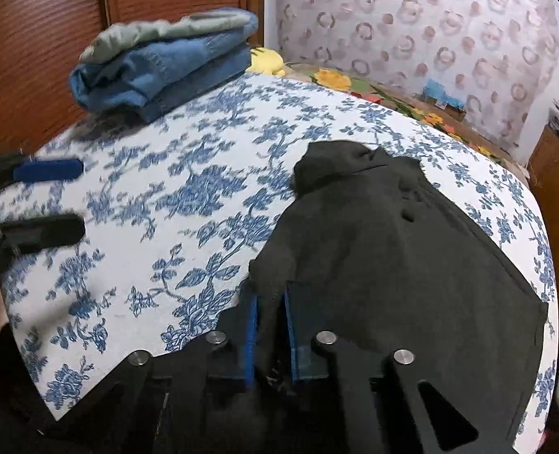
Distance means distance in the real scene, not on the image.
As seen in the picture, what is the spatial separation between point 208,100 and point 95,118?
0.663 feet

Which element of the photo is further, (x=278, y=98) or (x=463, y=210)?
(x=278, y=98)

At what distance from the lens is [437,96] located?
4.540 feet

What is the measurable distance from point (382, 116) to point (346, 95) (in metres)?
0.077

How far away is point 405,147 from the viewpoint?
27.4cm

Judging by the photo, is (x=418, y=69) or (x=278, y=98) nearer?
(x=278, y=98)

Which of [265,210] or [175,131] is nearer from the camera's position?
[265,210]

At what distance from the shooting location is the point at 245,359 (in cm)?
7.1

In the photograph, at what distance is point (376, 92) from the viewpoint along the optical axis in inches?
42.77

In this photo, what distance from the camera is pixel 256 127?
10.87 inches

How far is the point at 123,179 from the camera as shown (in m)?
0.215

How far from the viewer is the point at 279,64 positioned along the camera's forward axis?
1034mm

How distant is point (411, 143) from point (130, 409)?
34.9 centimetres

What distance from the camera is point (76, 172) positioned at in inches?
5.32

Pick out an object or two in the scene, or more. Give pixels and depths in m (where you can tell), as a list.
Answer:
- wooden wardrobe (46, 27)
- blue-flowered bed cover (190, 199): 0.200 m

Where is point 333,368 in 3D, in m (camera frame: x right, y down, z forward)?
(0.017, 0.042, 0.067)

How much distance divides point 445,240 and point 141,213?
0.239 metres

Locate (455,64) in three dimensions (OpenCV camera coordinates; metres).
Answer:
(1.293, -1.168, 1.228)
